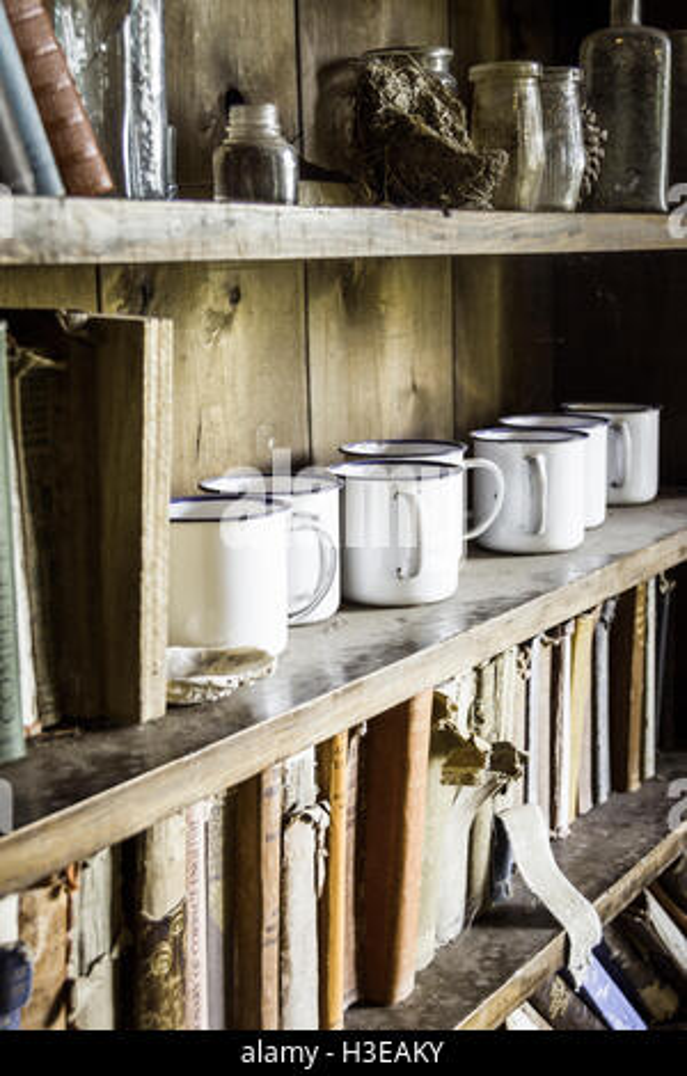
I'd like the real length of the glass jar at (511, 129), please. Answer in m.
Answer:
Around 0.10 m, longest side.
How wide must the gripper open to fit around the white enamel mug at (401, 532)? Answer in m.
Answer:
My estimate is 0.09 m.
Is the glass jar at (511, 129) more than 0.1 m wide, edge to edge?
Answer:
Nope.
length the leather book cover at (395, 848) please
Answer in m.
Answer:
My estimate is 0.19 m.
How far from the camera would you say the white enamel mug at (401, 532) is? Answer in m.
Answer:
1.29 m from the camera.
